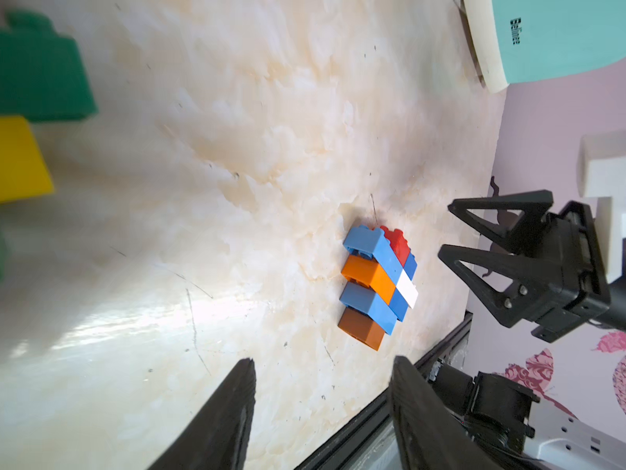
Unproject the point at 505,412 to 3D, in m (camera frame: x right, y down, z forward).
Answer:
(0.284, 0.243, 0.386)

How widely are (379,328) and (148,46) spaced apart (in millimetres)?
240

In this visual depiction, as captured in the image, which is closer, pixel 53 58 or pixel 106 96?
pixel 53 58

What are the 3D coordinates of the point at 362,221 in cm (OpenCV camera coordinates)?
(4.7, -1.3, 24.4)

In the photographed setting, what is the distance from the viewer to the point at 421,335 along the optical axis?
431 mm

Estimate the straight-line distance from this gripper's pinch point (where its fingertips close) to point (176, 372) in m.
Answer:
0.089

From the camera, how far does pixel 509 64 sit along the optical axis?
1.238ft

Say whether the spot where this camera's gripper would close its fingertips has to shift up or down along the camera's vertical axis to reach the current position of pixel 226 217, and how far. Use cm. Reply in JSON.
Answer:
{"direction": "up", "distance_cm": 5.6}

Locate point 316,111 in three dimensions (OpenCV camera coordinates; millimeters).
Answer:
(3, -80, 179)

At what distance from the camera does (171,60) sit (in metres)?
0.113

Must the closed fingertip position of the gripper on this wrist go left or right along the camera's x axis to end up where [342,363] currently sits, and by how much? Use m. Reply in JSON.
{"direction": "right", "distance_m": 0.027}

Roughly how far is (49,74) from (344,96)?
0.168m

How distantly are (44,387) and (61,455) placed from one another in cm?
3.1

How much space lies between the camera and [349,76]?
0.196 meters

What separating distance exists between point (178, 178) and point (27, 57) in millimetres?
61

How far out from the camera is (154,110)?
0.113 metres

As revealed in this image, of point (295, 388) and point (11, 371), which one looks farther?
point (295, 388)

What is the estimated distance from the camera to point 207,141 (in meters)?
0.131

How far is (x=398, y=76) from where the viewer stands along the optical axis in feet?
0.805

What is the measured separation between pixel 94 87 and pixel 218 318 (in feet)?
0.375

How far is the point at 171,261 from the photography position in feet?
0.425

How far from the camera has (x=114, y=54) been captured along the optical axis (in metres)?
0.100

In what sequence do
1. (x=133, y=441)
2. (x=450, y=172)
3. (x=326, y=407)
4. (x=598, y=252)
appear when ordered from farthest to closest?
(x=450, y=172)
(x=326, y=407)
(x=598, y=252)
(x=133, y=441)

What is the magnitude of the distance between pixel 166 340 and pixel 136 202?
6.6 cm

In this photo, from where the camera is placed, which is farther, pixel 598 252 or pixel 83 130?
pixel 598 252

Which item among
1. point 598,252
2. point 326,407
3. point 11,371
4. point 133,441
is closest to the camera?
point 11,371

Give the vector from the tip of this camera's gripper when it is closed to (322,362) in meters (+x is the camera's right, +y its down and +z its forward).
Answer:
(0.006, 0.058, 0.140)
